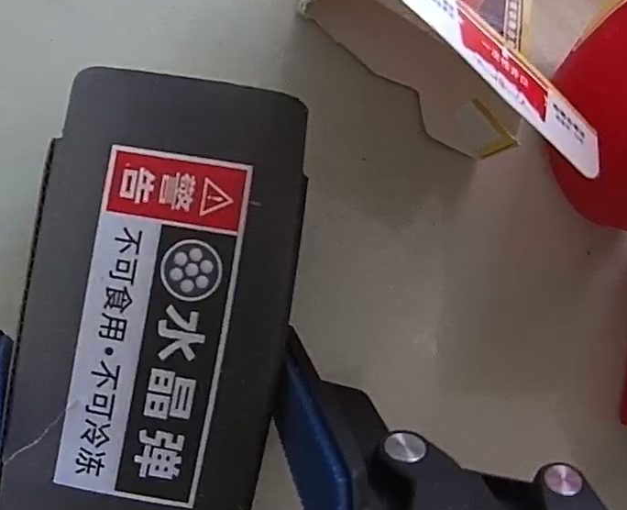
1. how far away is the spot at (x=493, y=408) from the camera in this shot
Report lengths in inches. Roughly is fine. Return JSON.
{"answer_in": 6}
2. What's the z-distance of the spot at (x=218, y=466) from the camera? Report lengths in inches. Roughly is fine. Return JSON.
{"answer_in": 4}
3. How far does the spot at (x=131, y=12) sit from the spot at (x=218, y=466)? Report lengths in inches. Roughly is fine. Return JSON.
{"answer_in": 4}
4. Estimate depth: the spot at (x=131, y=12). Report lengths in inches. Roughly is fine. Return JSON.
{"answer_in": 5}
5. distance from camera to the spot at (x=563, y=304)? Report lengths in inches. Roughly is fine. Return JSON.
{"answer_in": 6}
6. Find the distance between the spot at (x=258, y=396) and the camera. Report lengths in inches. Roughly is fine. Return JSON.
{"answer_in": 4}
